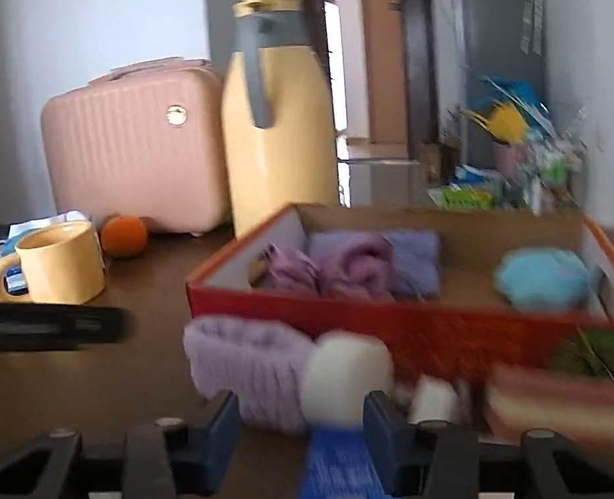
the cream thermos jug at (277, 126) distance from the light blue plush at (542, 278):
32.7 centimetres
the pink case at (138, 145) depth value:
65.2 centimetres
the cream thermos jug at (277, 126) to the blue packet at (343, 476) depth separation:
32.0 centimetres
